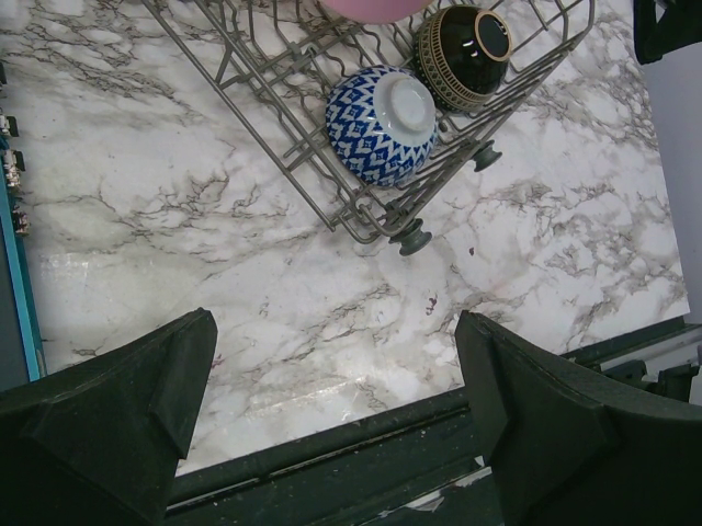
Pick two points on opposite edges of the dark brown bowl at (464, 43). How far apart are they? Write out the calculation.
Actual size ~ 9.8 cm
Edges: (414, 48), (506, 68)
Apparent size = sqrt((506 - 414)**2 + (68 - 48)**2) = 94 px
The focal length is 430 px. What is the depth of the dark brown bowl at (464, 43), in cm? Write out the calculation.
Distance from the camera = focal length * actual size / apparent size = 430 * 9.8 / 94 = 44.8 cm
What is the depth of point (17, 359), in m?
0.244
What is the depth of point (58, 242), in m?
0.296
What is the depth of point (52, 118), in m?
0.302
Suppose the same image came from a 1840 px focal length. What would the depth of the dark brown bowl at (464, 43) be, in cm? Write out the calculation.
Distance from the camera = focal length * actual size / apparent size = 1840 * 9.8 / 94 = 191.8 cm
